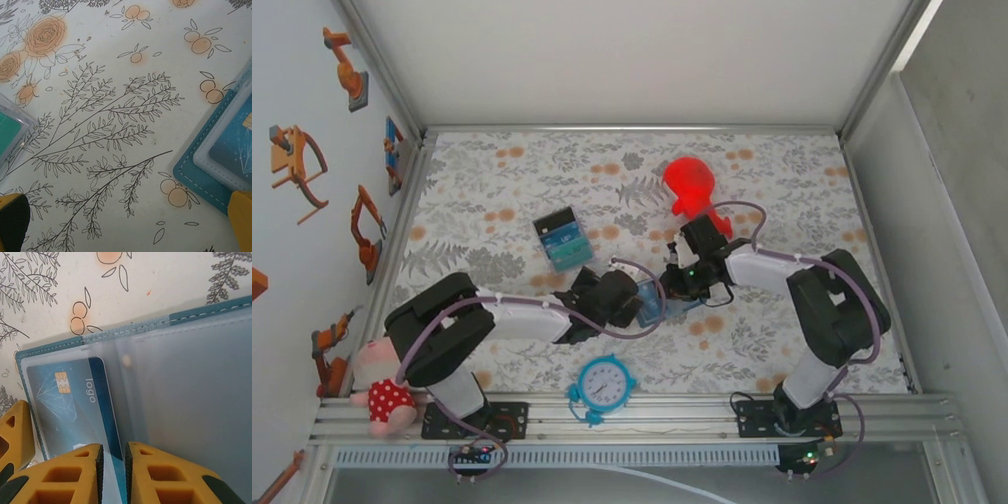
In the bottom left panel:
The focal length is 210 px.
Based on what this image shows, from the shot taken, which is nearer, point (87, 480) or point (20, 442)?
point (87, 480)

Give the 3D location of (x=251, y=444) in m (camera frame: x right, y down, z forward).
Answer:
(0.042, 0.022, 0.072)

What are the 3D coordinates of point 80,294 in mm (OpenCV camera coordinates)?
(-22, -40, 97)

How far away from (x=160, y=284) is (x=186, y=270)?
0.010 metres

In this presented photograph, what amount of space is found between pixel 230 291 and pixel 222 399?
0.035 metres

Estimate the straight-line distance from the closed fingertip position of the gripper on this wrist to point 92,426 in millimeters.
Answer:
16

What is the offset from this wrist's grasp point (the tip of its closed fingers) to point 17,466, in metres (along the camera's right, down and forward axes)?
(-0.051, 0.012, 0.010)

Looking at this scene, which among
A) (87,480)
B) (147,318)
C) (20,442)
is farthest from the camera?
(20,442)

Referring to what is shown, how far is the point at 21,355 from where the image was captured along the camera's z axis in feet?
0.404

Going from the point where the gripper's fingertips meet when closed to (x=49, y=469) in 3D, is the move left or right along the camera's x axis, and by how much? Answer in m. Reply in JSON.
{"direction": "left", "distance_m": 0.020}

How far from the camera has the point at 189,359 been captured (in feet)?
0.245

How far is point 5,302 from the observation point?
12.6 cm

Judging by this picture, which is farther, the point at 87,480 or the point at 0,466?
the point at 0,466

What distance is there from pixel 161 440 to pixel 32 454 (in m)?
0.083

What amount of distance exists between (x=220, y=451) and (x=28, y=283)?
0.409 ft

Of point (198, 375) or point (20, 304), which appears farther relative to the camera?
point (20, 304)

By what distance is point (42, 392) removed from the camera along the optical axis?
112 millimetres

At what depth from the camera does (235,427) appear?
0.073 m

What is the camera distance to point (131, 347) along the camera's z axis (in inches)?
3.30

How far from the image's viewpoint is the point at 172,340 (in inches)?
2.99

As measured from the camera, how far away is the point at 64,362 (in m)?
0.099

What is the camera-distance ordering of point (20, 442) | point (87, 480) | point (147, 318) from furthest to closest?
point (20, 442)
point (147, 318)
point (87, 480)

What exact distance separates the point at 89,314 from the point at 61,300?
0.064 ft

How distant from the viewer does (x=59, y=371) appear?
0.331 feet

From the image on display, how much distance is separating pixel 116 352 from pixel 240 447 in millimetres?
57

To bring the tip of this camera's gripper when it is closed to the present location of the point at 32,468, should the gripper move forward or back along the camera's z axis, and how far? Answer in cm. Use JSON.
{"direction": "back", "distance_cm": 2.7}

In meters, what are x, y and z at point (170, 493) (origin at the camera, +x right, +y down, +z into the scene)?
(0.013, 0.033, 0.059)
